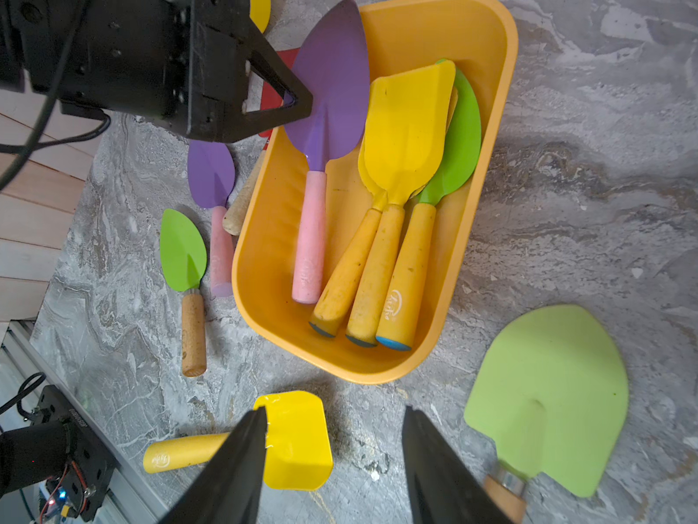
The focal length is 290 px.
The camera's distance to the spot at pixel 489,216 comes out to 0.226 m.
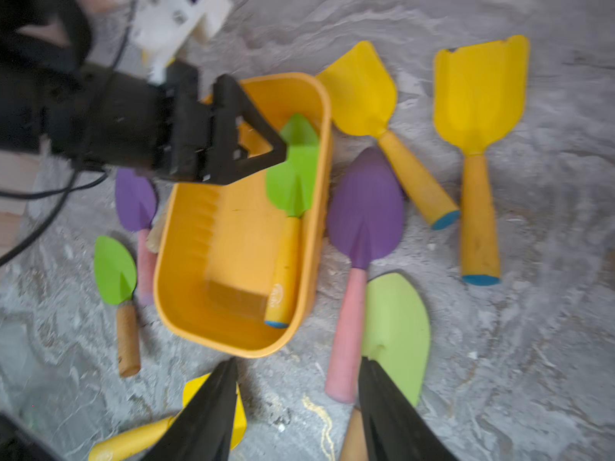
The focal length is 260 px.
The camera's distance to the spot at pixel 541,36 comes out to 0.245 m.
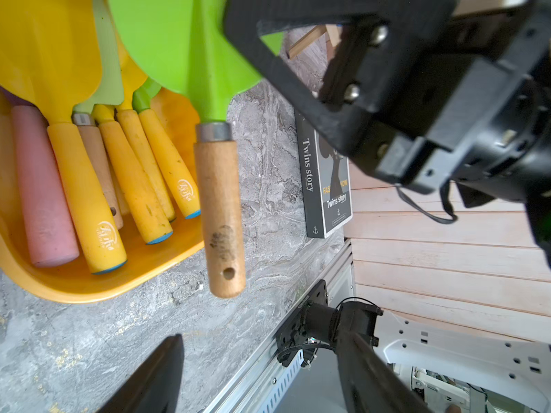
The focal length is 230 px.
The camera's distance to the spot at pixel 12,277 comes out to 0.109 m.
